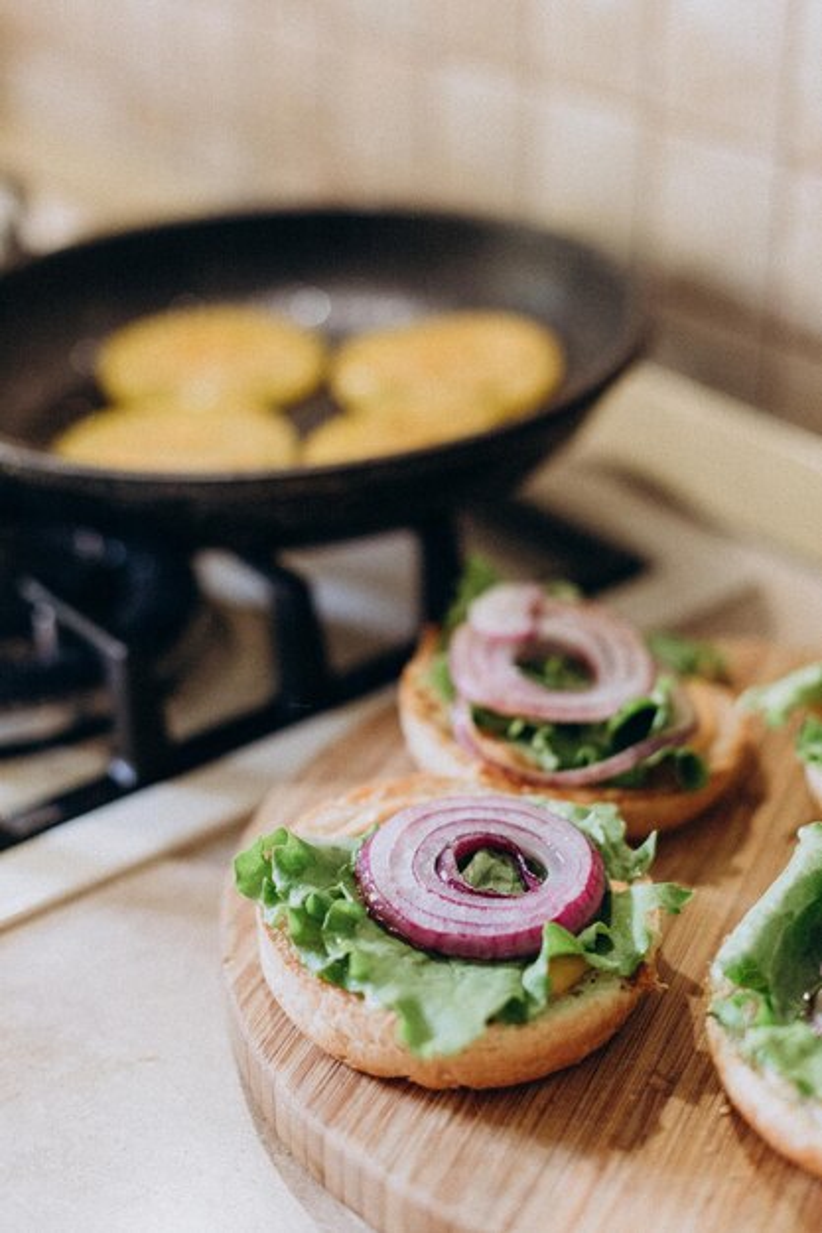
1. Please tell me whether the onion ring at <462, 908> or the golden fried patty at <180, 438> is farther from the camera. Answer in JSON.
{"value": "golden fried patty"}
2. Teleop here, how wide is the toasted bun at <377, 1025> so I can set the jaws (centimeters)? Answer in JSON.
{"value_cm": 8.9}
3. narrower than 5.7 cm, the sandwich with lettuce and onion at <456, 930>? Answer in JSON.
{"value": false}
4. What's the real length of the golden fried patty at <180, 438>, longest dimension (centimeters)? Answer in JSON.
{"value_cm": 9.1}
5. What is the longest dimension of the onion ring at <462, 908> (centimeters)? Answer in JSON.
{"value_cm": 6.6}
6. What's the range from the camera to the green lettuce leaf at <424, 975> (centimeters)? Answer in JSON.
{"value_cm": 56.7}
